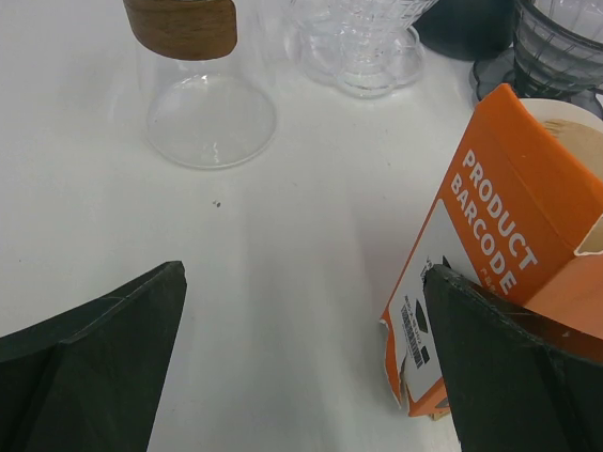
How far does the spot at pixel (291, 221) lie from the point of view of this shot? 24.5 centimeters
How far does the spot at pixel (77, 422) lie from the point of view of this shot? 8.1 centimeters
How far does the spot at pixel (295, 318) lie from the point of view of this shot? 21.5 centimeters
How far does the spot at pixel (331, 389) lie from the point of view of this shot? 19.9 centimeters
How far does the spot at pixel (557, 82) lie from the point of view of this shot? 25.9 centimeters
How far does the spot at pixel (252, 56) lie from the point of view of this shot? 31.9 centimeters
